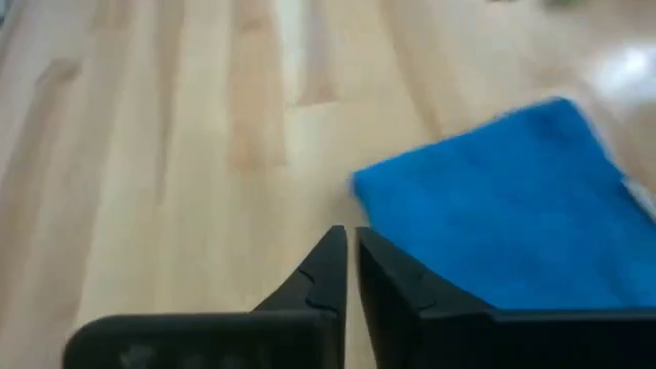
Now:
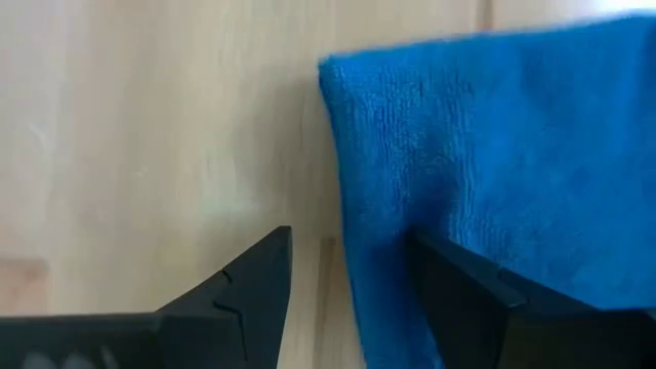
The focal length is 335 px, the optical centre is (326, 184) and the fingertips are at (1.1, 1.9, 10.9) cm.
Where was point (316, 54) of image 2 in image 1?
[342, 175]
